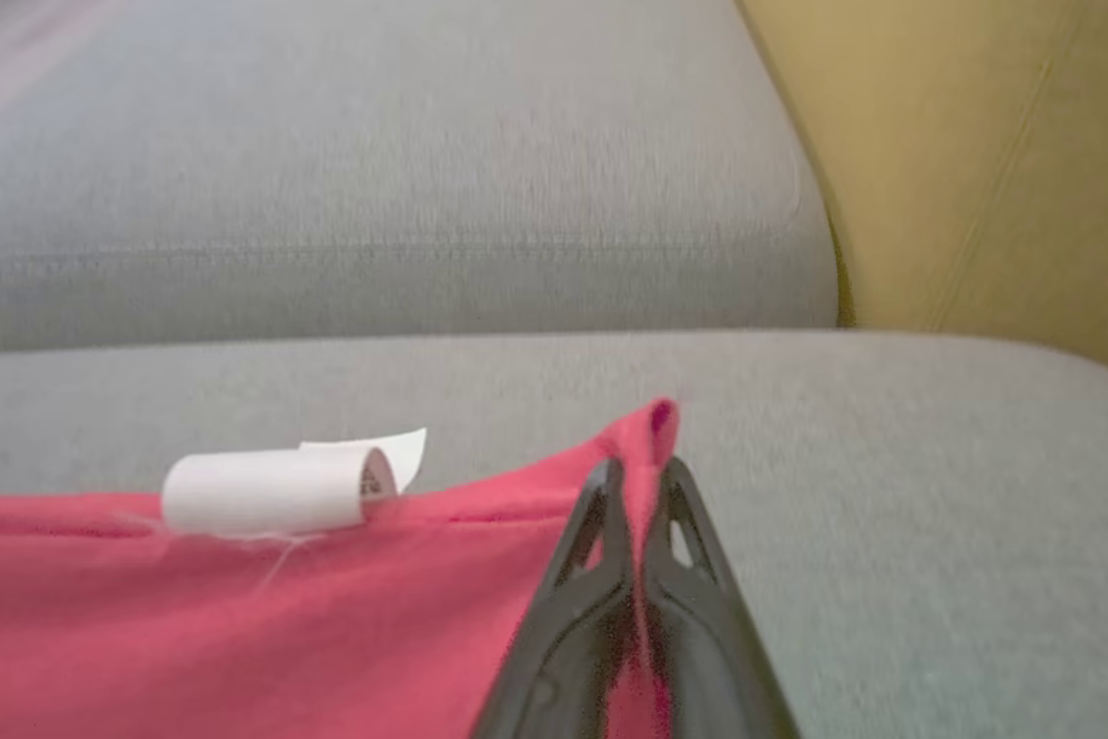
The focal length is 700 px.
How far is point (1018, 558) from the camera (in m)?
0.204
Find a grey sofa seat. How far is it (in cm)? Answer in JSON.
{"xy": [422, 126], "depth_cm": 39.7}
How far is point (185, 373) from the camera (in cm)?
25.3
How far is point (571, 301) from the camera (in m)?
0.375
